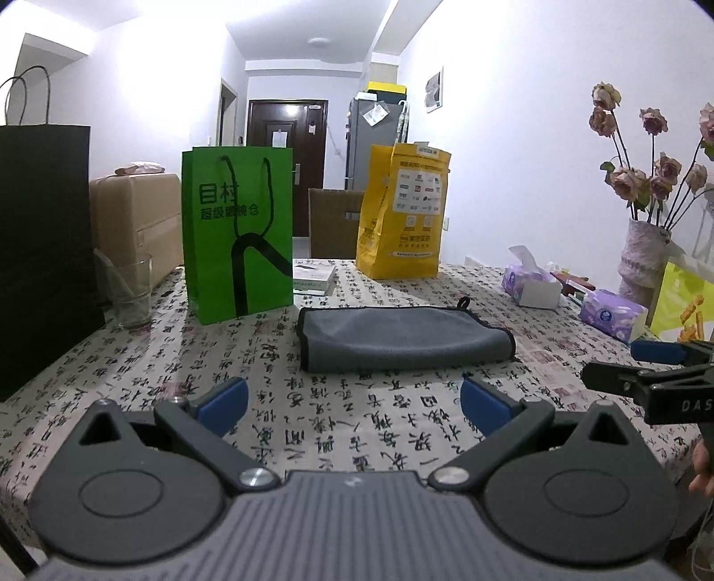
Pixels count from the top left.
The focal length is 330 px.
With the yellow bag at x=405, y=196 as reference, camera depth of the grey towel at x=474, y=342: closer.
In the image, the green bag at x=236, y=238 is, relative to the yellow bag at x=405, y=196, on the left.
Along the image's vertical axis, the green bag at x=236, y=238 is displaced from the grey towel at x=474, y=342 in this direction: up.
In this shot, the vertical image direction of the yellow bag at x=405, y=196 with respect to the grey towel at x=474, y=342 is up.
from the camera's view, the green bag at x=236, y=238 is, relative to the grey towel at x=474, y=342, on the left.
